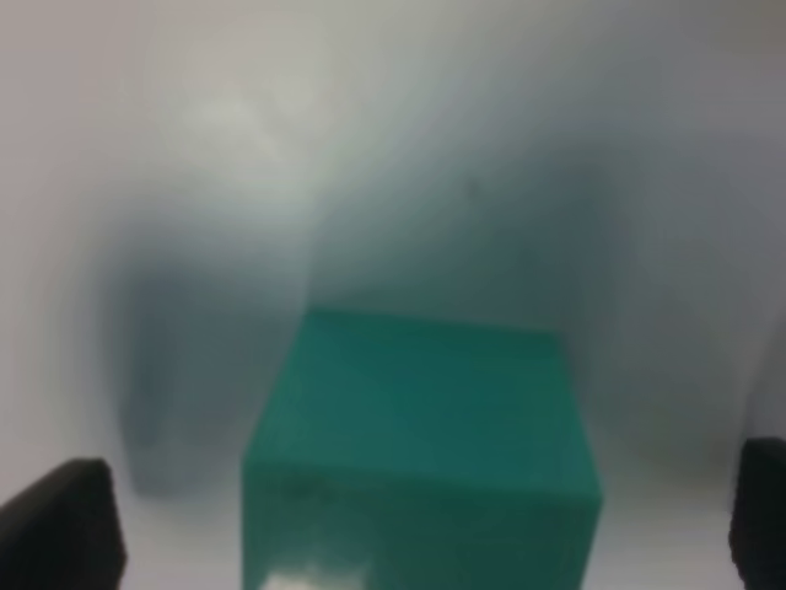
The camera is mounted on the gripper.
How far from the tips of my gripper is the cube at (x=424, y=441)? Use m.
around 0.036 m
